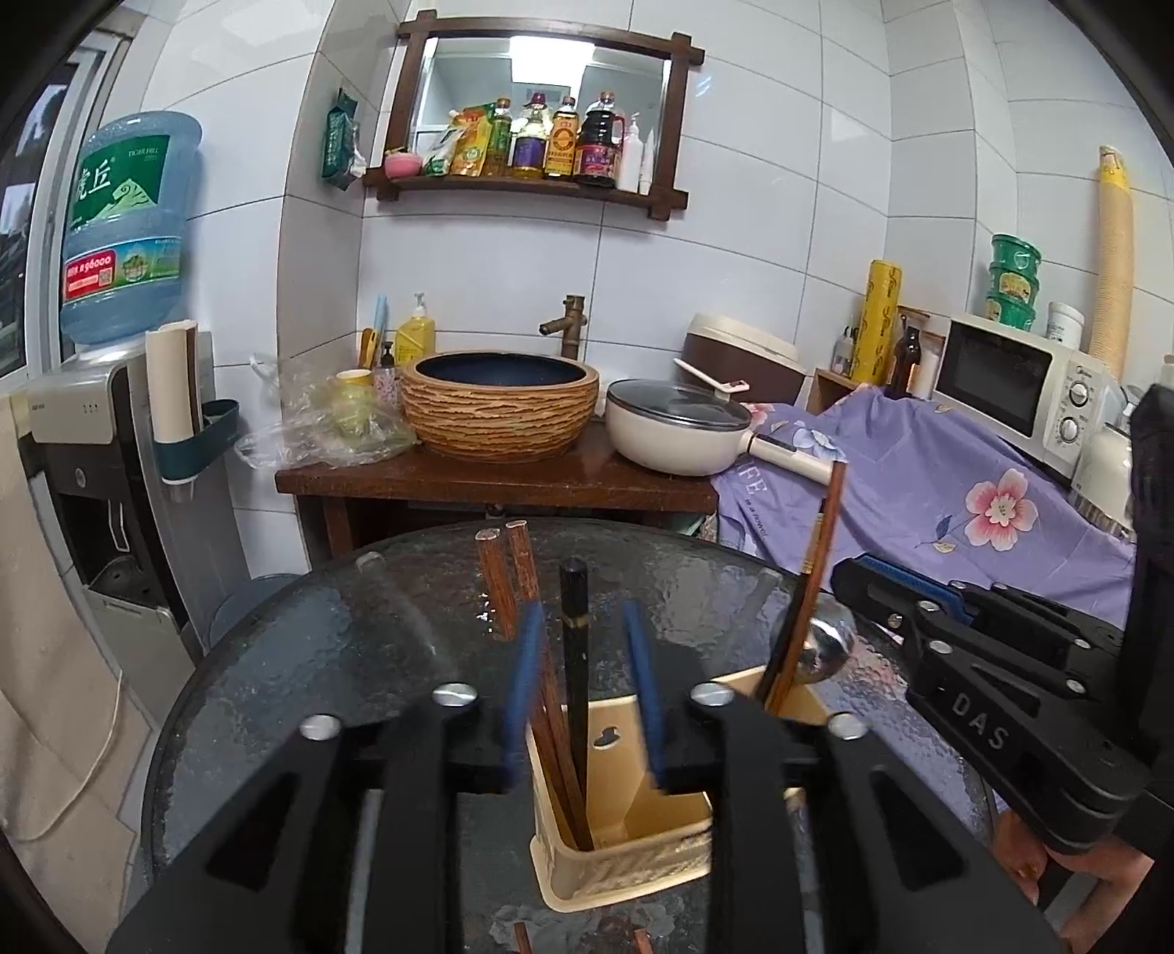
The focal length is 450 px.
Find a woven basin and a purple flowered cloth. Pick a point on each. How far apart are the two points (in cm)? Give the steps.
Woven basin: pixel (475, 405), depth: about 68.5 cm
Purple flowered cloth: pixel (939, 498), depth: about 69.9 cm
Gap across the image: about 89.7 cm
Depth gap = 69.9 - 68.5 = 1.4 cm
Straight-line distance = sqrt(gap across the image^2 + depth gap^2) = sqrt(89.7^2 + 1.4^2) = 89.7 cm
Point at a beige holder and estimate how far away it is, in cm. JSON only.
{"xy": [650, 839], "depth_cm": 12.3}
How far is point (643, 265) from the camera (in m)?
1.009
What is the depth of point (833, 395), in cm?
113.5
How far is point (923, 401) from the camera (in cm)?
83.5
